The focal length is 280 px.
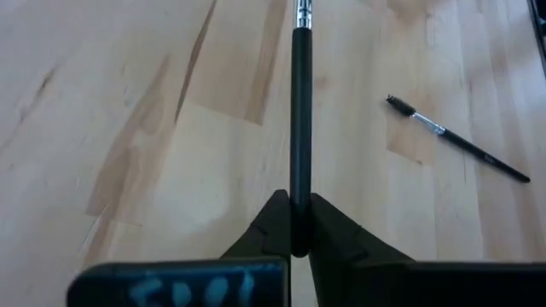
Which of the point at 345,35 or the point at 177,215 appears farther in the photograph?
the point at 345,35

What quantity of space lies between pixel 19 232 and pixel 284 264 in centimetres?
11.6

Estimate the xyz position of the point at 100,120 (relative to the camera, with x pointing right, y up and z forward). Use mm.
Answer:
(-78, 16, 122)

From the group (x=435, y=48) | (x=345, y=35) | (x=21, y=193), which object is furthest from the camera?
(x=435, y=48)

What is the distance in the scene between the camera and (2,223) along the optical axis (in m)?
0.100

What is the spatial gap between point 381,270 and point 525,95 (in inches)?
13.78

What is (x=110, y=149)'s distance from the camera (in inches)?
4.73

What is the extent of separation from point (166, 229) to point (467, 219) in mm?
201

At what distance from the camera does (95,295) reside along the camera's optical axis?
3.7 cm

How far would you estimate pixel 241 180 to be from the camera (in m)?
0.140

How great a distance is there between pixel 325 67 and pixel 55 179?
6.22 inches

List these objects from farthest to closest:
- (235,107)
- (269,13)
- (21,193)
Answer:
(269,13)
(235,107)
(21,193)

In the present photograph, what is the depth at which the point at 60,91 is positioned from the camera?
0.119 m

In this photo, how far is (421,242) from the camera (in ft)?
0.571

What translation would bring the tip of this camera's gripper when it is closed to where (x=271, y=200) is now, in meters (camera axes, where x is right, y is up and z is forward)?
(-0.011, 0.004, -0.014)

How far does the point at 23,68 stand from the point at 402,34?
0.816 ft

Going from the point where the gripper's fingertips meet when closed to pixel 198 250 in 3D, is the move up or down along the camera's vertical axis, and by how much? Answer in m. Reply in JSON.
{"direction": "down", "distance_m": 0.023}

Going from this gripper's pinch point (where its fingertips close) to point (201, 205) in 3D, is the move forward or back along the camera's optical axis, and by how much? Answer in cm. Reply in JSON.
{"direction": "forward", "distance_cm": 1.9}

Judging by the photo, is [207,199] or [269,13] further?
[269,13]

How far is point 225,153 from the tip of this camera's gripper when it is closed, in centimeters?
5.1

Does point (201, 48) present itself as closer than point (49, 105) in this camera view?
No

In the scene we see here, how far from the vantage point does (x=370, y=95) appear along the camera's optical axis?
0.635ft

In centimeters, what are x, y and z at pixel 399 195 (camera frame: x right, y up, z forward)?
(8.0, -2.6, 17.8)

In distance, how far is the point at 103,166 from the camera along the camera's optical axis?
0.117m

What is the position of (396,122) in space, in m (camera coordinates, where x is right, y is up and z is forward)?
(0.086, 0.024, 0.196)

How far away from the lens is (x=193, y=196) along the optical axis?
0.129 m

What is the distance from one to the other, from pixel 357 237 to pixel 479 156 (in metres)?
0.209
